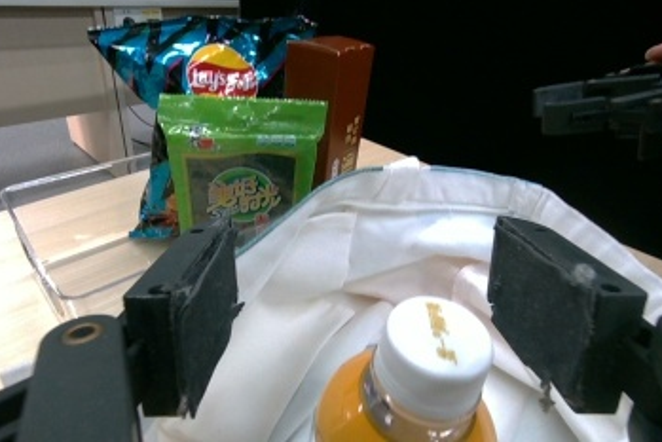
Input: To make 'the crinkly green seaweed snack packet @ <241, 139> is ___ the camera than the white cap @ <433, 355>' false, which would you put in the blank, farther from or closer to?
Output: closer to
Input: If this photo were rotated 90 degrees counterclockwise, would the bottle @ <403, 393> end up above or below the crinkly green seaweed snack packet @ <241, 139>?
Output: above
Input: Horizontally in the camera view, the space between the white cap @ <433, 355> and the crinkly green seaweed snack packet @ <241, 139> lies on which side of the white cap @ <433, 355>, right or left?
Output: left
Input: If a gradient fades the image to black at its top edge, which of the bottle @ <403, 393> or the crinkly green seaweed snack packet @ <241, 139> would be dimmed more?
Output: the crinkly green seaweed snack packet
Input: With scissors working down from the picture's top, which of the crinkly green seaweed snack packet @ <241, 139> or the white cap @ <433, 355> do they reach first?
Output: the crinkly green seaweed snack packet
